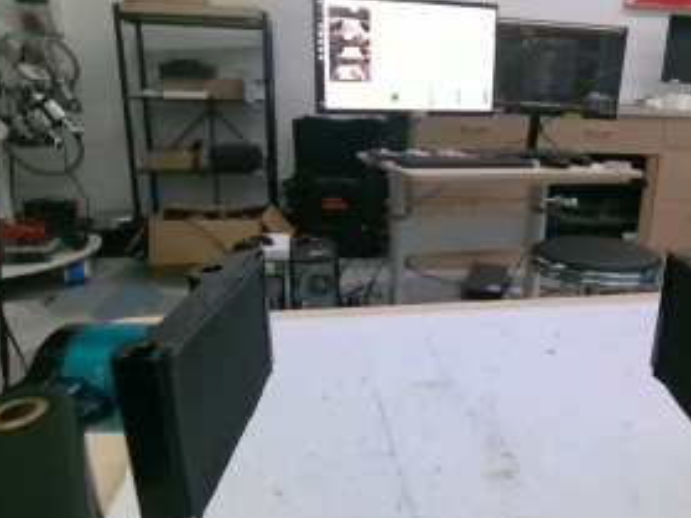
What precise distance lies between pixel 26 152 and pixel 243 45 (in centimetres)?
128.0

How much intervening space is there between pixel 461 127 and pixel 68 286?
193.5 cm

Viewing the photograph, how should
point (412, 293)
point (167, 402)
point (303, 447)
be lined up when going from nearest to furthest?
point (167, 402), point (303, 447), point (412, 293)

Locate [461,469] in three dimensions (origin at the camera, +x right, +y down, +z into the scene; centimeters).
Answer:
(6.1, 11.0, 27.6)

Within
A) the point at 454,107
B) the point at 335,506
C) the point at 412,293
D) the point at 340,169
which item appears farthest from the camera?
the point at 340,169

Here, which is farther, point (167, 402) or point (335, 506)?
point (335, 506)

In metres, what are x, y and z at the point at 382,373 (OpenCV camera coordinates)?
(0.027, 0.081, 0.381)

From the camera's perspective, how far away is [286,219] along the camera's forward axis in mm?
2911

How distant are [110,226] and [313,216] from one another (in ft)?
3.381

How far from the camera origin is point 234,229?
249.3 centimetres

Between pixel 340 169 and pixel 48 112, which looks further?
pixel 340 169

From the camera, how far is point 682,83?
293.6cm

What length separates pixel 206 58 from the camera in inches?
121.05

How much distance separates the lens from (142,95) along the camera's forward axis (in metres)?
2.895

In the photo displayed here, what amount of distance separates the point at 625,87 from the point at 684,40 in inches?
15.64

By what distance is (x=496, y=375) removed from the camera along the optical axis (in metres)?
0.371

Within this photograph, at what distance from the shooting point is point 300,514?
253 mm

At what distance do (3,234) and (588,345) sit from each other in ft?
8.600

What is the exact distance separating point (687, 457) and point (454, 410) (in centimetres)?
13.4

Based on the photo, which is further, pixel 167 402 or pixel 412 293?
pixel 412 293

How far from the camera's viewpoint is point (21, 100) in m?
2.518

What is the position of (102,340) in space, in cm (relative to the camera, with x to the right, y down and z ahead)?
(-3.5, 1.2, 8.3)

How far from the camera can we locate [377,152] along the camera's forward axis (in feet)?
6.025
